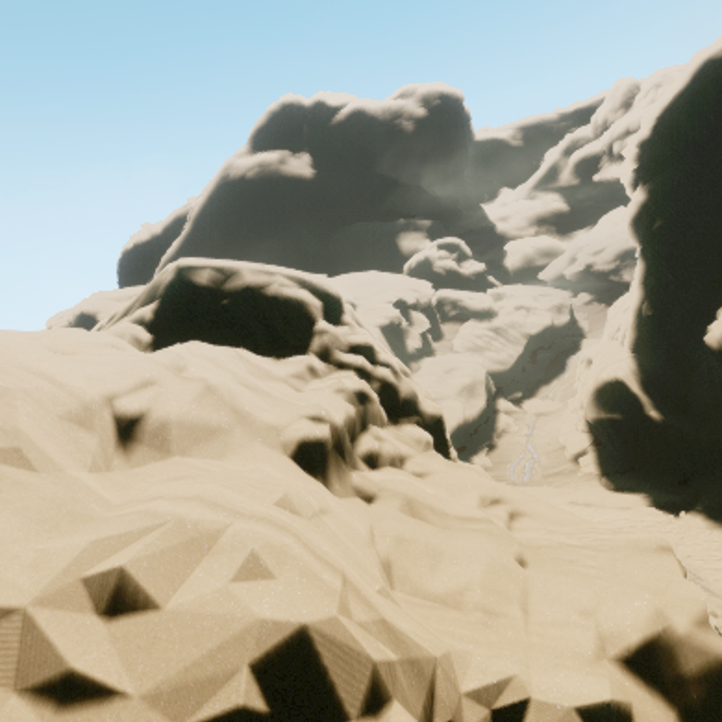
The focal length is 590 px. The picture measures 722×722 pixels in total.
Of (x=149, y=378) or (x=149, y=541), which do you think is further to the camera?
(x=149, y=378)

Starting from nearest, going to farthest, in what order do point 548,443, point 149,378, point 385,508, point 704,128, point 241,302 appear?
point 149,378 → point 385,508 → point 241,302 → point 704,128 → point 548,443

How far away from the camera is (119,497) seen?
16.5 feet

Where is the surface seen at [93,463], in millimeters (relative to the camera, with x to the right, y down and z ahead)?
(-2381, 893, 5183)

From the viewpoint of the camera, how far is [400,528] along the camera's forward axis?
7177 millimetres

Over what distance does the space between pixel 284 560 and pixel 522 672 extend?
2.74 m

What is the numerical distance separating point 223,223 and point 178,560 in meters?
78.1

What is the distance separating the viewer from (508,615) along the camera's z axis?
6306 mm

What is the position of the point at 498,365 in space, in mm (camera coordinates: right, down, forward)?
(10685, 161, 47441)

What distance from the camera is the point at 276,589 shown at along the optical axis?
3894 millimetres

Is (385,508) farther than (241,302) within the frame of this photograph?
No

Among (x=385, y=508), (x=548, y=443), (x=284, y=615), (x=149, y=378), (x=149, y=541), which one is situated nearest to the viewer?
(x=284, y=615)

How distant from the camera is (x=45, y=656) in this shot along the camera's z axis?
3.27m

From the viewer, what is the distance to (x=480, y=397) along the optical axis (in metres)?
41.4

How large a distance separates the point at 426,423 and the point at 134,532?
7.37m

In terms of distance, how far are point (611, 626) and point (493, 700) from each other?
1.80 m

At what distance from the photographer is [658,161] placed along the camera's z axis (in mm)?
30558

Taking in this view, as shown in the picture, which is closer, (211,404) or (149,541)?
(149,541)

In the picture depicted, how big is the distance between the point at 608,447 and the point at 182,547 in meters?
33.3

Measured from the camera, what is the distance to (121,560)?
3.79m

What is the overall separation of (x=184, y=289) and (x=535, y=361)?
4461cm

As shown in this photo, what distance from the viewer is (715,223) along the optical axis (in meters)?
26.8

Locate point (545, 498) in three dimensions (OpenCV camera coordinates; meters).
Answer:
(9.50, 7.05, 32.17)
